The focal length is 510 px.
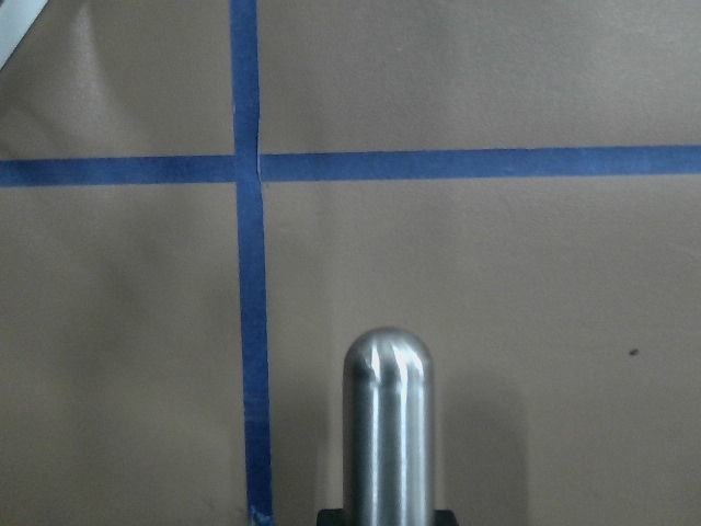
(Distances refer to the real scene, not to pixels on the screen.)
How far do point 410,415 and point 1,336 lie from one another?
15.9cm

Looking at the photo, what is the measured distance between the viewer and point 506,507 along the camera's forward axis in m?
0.188

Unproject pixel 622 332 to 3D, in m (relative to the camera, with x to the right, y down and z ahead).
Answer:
(0.096, 0.024, 0.180)

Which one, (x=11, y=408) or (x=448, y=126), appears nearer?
(x=448, y=126)

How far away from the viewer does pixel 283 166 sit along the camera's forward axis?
183 mm

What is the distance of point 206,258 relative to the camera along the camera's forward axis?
0.616 ft

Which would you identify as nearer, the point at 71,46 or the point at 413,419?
the point at 413,419

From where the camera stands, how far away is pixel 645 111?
0.568 feet

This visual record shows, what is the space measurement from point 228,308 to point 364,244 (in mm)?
56

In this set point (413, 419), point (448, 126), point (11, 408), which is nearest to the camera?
point (413, 419)

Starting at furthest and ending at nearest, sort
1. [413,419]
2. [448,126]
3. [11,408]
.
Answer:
[11,408] → [448,126] → [413,419]

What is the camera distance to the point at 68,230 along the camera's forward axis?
190 millimetres

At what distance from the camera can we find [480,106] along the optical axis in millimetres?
176

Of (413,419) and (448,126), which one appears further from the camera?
(448,126)

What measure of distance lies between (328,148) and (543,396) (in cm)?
11.8

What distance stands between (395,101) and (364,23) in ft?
0.094

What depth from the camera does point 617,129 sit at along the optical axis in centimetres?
17.4

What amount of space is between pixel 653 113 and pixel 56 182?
214 millimetres

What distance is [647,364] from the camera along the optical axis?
18.1 centimetres

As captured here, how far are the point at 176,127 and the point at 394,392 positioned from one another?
0.120m

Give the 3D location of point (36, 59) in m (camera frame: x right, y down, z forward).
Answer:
(-0.114, -0.075, 0.184)

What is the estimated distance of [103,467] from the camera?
19.8cm

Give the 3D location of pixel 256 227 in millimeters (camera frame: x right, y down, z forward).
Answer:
(-34, -14, 185)
